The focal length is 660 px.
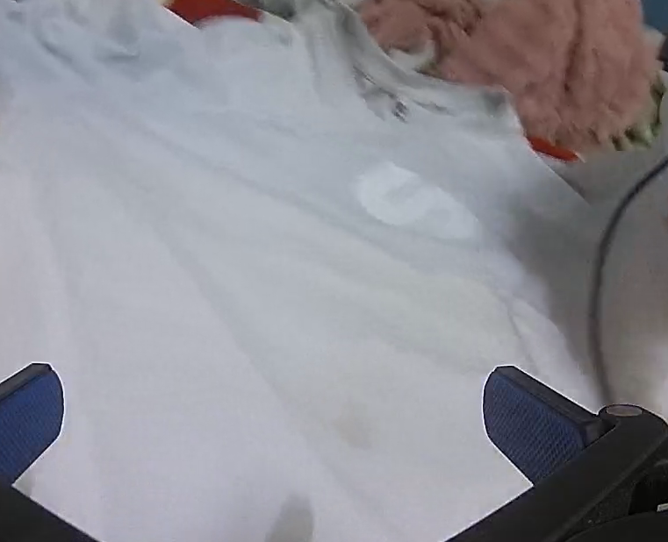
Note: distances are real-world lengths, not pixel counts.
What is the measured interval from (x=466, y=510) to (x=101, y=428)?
17.4cm

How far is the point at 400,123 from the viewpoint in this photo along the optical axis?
0.59 metres

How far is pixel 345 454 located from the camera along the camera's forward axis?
297 millimetres

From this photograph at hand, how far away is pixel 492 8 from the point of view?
112.9 centimetres

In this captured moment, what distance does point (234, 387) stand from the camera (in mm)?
298

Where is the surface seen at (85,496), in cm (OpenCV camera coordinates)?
(-9.2, 8.8, 22.7)

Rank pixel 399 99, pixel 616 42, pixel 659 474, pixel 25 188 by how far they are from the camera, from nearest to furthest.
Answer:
pixel 659 474
pixel 25 188
pixel 399 99
pixel 616 42

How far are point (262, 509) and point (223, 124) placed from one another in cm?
27.6

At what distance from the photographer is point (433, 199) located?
0.49 metres

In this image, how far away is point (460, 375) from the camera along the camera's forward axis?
1.213ft

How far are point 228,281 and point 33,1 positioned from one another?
0.27m

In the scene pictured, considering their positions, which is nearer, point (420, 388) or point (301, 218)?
point (420, 388)

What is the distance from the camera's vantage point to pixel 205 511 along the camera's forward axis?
24.6 centimetres

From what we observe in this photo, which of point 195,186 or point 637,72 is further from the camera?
point 637,72

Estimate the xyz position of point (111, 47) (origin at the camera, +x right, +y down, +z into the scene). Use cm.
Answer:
(-15.8, -15.9, 43.0)

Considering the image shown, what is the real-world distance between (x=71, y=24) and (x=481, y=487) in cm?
40.2

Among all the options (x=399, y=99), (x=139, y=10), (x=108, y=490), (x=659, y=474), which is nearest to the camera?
(x=659, y=474)

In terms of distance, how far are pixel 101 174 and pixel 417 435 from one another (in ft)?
0.74

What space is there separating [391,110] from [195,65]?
0.21m

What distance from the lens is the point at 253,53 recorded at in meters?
0.51

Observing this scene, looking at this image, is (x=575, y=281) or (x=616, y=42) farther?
(x=616, y=42)

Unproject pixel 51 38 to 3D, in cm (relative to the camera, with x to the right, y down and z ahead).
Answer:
(-19.4, -16.0, 40.3)

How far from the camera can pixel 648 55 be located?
1.24 m
